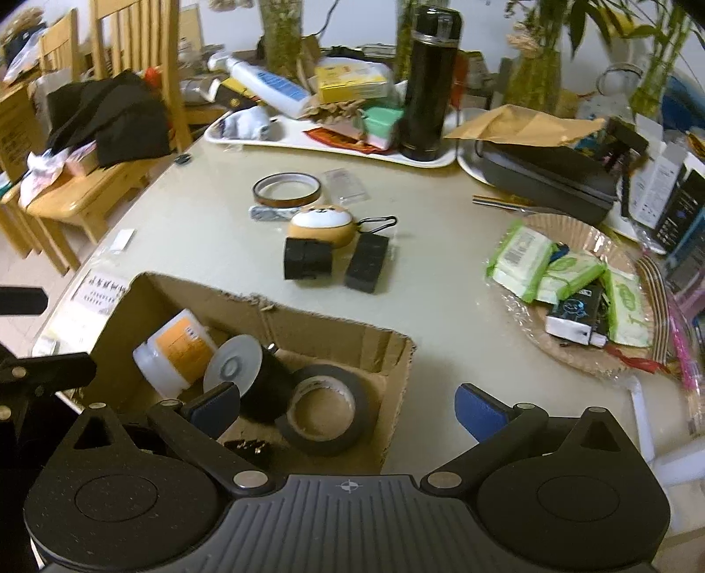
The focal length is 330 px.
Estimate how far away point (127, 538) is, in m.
0.032
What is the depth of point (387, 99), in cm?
42.9
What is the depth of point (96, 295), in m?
0.320
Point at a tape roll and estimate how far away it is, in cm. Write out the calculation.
Position in the image: (317, 377)
Edges: (291, 398), (367, 427)
Apparent size = sqrt((367 - 291)^2 + (427 - 398)^2) = 81 px
True size: about 6.3 cm
Depth = focal length * true size / apparent size = 330 * 6.3 / 81 = 25.7 cm
